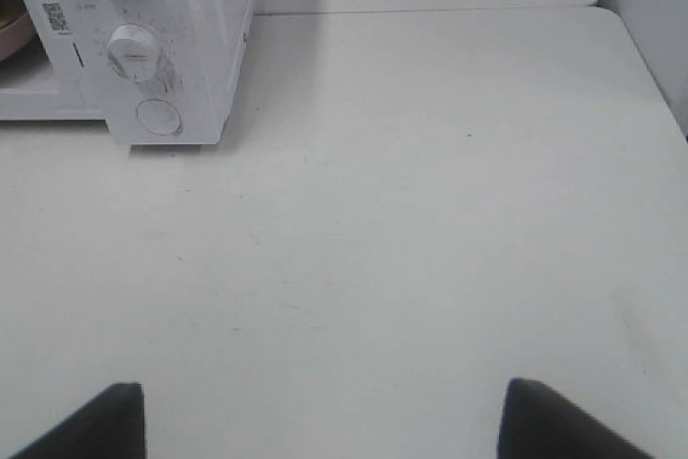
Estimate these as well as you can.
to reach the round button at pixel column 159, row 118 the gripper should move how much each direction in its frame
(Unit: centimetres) Left 12.6 centimetres; up 0.8 centimetres; forward 41.4 centimetres.
